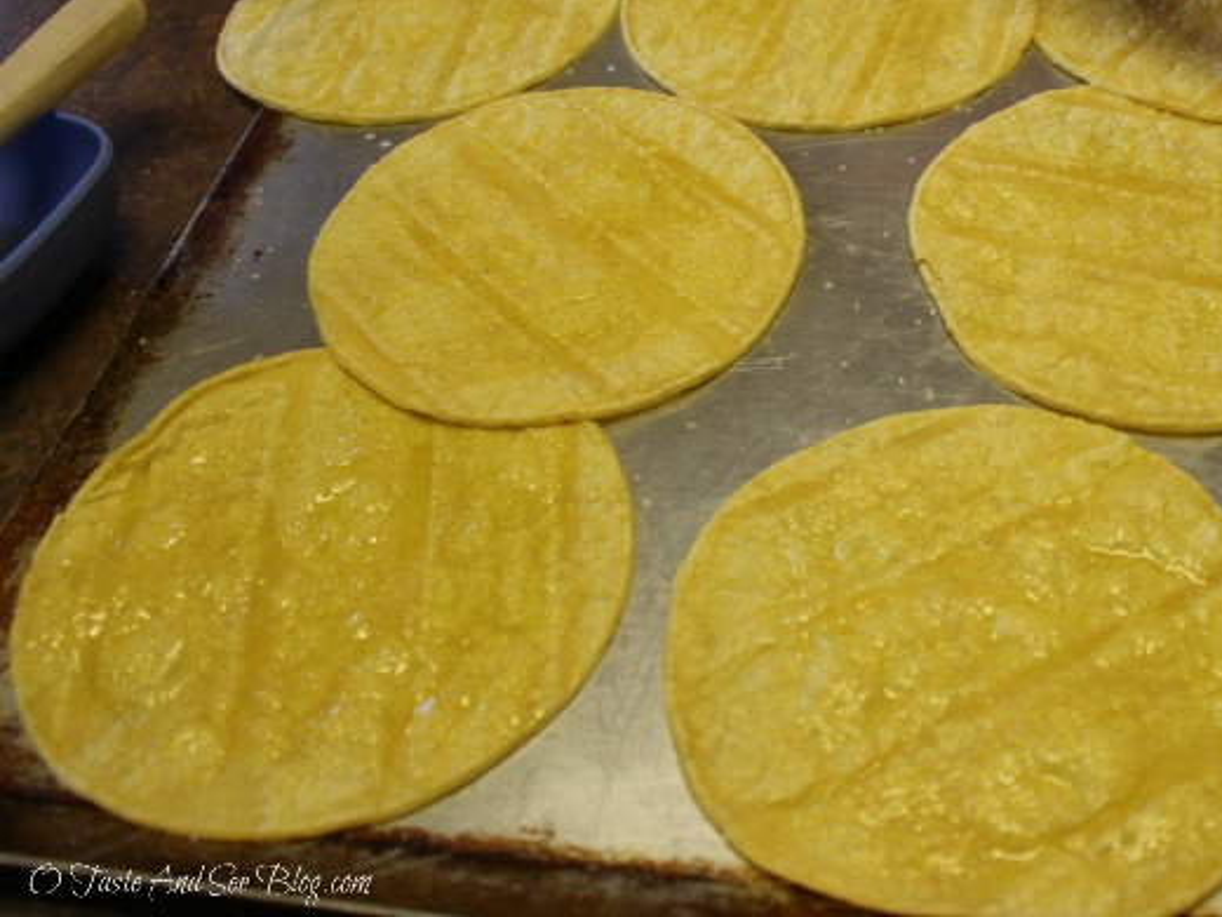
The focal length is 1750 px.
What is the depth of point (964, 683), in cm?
38.5
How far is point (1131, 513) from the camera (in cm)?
40.8
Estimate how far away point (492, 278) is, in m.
0.463
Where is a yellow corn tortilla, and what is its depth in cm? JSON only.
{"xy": [313, 605], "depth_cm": 40.2}
